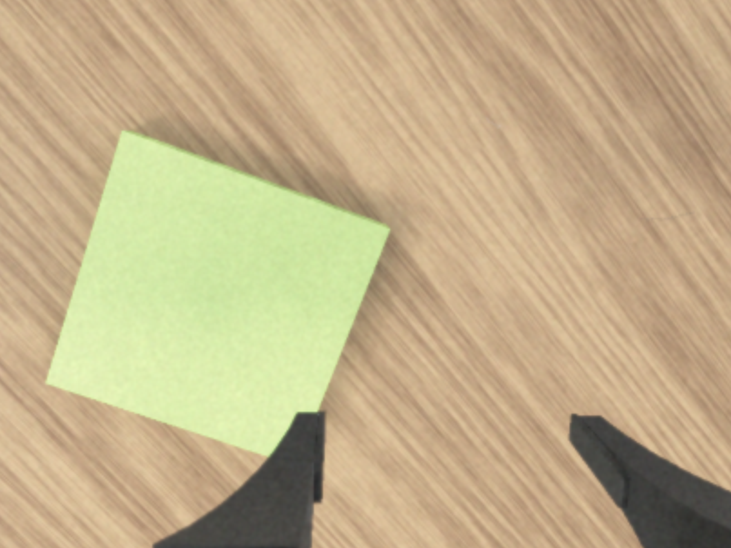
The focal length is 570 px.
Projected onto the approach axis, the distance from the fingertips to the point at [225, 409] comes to 51 mm.
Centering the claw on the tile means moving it 59 mm left and 12 mm up.
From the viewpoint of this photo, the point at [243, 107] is 164 mm away.
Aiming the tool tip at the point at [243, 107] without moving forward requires 50 mm left and 66 mm up.
